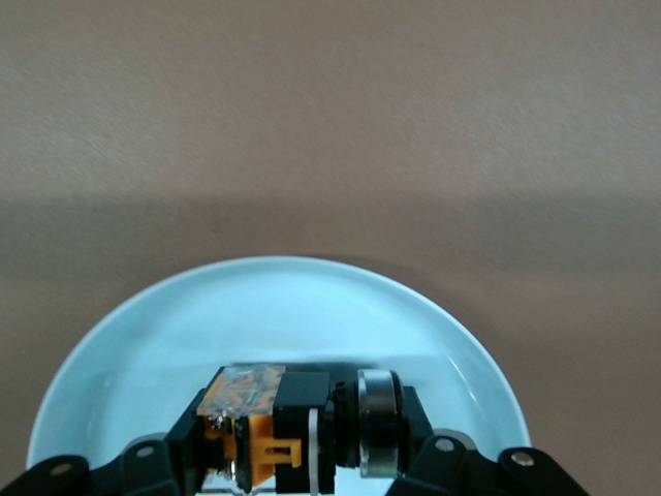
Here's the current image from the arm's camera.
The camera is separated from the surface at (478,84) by 6 in.
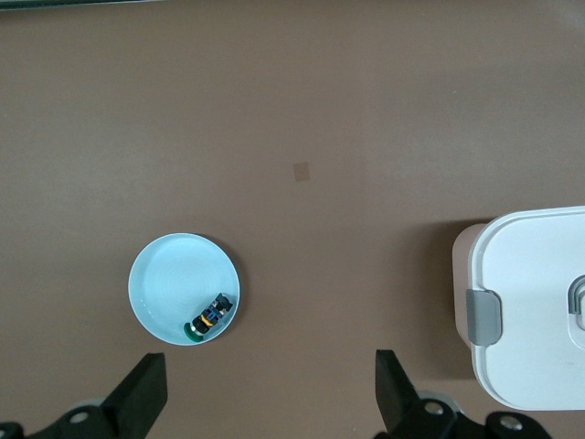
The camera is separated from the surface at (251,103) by 22 in.
